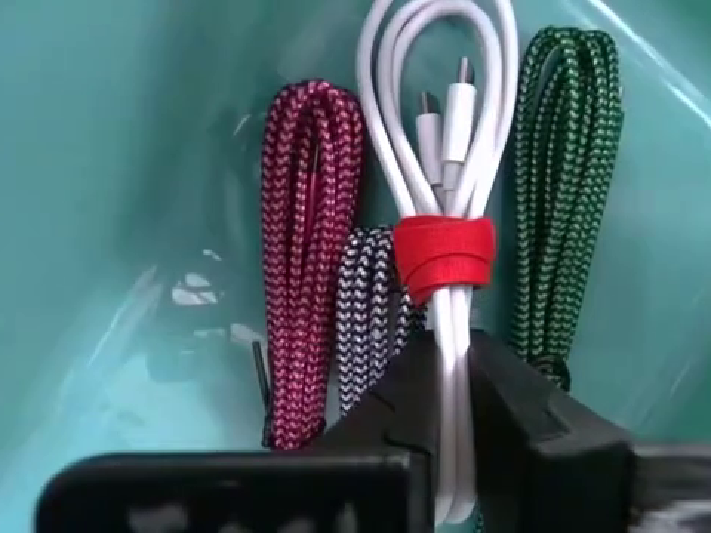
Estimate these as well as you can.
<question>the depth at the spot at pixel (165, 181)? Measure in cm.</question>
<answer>12.7 centimetres.</answer>
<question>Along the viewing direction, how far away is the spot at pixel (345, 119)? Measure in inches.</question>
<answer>4.6 inches.</answer>
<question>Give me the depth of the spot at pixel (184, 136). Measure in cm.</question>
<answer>12.6 centimetres.</answer>
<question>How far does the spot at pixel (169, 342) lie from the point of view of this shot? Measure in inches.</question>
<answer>5.2 inches.</answer>
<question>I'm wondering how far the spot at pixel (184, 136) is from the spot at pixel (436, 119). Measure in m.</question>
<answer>0.064 metres.</answer>
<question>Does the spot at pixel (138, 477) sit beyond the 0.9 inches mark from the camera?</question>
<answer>Yep.</answer>
